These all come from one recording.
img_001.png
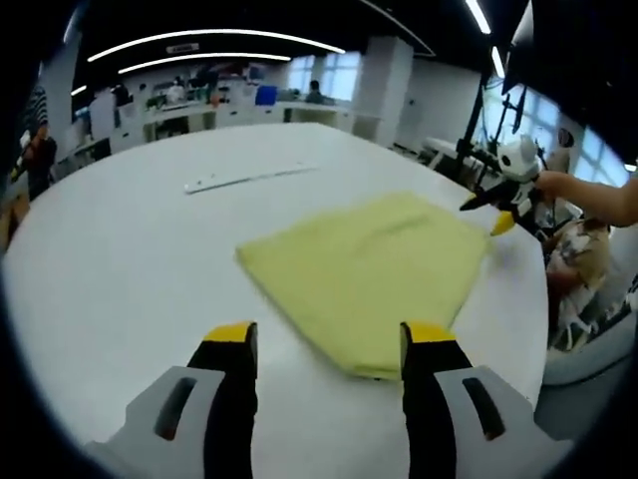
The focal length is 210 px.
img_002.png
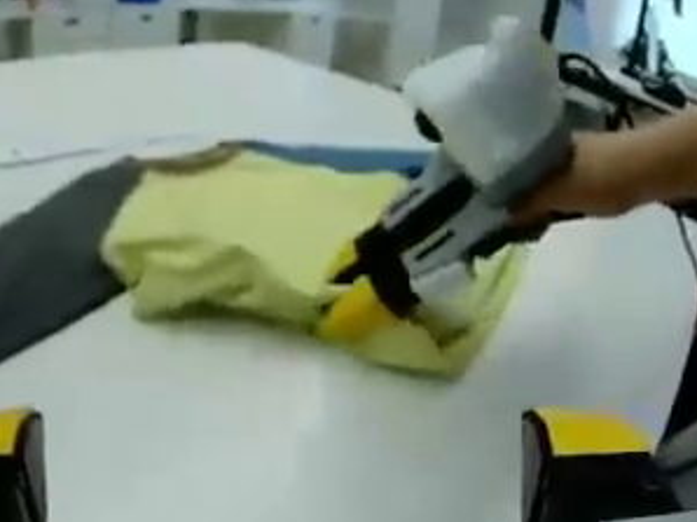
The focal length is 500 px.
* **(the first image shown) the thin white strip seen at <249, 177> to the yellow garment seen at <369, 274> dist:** 29.4 cm
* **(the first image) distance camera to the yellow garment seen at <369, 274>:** 22.0 cm
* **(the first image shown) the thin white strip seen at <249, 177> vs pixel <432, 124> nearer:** the thin white strip seen at <249, 177>
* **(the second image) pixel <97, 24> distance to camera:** 195.7 cm
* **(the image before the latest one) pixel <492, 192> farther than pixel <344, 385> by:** 17.3 cm
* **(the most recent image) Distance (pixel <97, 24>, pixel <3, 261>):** 221.7 cm
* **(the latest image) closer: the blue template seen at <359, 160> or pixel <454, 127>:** pixel <454, 127>
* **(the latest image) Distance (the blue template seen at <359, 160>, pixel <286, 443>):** 40.1 cm
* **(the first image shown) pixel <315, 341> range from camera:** 15.4 cm
